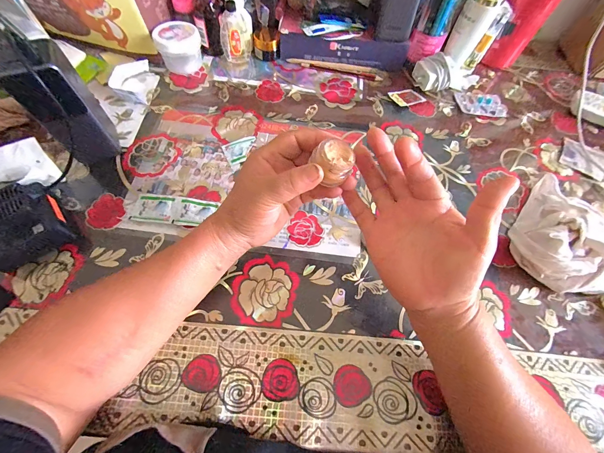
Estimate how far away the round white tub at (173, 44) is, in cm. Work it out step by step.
Edge pixels: (177, 20), (177, 74)
Physical size: about 8.6 cm
Size in the image = 74 - 20 = 54 px
Focal length: about 280 px
Distance from the camera = focal length * physical size / size in the image = 280 * 8.6 / 54 = 44.6 cm
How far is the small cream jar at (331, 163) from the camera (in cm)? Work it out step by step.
Edge pixels: (331, 138), (331, 187)
Physical size: about 3.9 cm
Size in the image = 187 - 138 = 49 px
Distance from the camera = focal length * physical size / size in the image = 280 * 3.9 / 49 = 22.3 cm
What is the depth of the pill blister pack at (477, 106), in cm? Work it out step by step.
Edge pixels: (455, 101), (506, 107)
Physical size: about 8.7 cm
Size in the image = sqrt((506 - 455)^2 + (107 - 101)^2) = 51 px
Distance from the camera = focal length * physical size / size in the image = 280 * 8.7 / 51 = 47.8 cm
